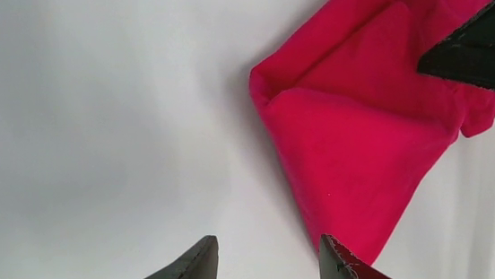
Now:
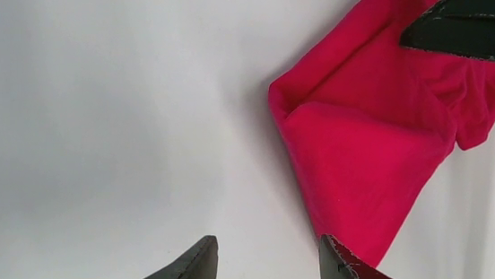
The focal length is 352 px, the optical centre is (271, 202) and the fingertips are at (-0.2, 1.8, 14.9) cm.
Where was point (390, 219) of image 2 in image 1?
[385, 214]
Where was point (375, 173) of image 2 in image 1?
[369, 165]
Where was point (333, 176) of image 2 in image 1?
[323, 169]
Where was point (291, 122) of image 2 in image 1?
[273, 109]
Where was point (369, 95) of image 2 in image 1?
[364, 81]
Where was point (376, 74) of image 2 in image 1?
[372, 59]
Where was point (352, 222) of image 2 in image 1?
[345, 218]
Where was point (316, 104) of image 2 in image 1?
[303, 91]
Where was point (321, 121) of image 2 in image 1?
[307, 109]
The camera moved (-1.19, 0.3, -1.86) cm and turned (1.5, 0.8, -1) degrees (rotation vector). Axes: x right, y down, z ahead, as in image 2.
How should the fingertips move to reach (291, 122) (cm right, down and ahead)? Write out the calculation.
Match in image 1: (273, 109)
Lens distortion: small
With the camera's turn undone = (273, 109) rotated by (-1.5, -0.8, 1) degrees = (270, 119)
Shift in x = 270 - 291 = -21 px
Pixels from centre = 270 - 271 = -1 px
Depth = (focal length * move right - pixels from centre * move ahead) / shift = (352 * (-1.19) - (-1) * (-1.86)) / (-21) = (-418.88 - 1.86) / (-21) = -420.74 / (-21) = 20.0 cm
Right of the camera = (x - centre x) * depth / focal length = (291 - 271) * 20.0 / 352 = 1.1 cm
Down from the camera = (y - centre y) * depth / focal length = (122 - 202) * 20.0 / 352 = -4.5 cm
Offset = (right, down, depth) - fingertips = (1.1, -4.5, 20.0) - (-0.2, 1.8, 14.9) = (1.3, -6.3, 5.1) cm
Between the fingers? no
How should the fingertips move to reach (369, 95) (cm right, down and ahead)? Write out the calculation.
Match in image 1: (364, 81)
Lens distortion: small
With the camera's turn undone = (364, 81) rotated by (-1.5, -0.8, 1) degrees = (360, 93)
Shift in x = 360 - 369 = -9 px, too small to triangulate
Depth: about 26.2 cm
Right of the camera = (x - centre x) * depth / focal length = (369 - 271) * 26.2 / 352 = 7.3 cm
Down from the camera = (y - centre y) * depth / focal length = (95 - 202) * 26.2 / 352 = -8.0 cm
Offset = (right, down, depth) - fingertips = (7.3, -8.0, 26.2) - (-0.2, 1.8, 14.9) = (7.5, -9.8, 11.3) cm
Between the fingers? no
